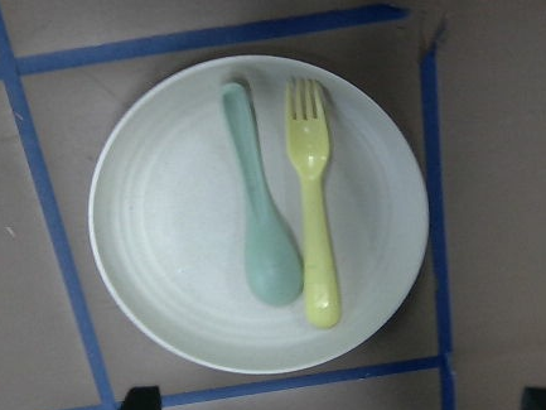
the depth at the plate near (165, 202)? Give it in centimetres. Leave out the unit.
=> 36.5
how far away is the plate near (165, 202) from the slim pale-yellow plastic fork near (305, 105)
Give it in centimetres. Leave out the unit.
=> 10.6
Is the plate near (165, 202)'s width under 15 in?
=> Yes.
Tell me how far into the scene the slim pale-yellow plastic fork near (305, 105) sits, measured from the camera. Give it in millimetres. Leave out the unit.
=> 339
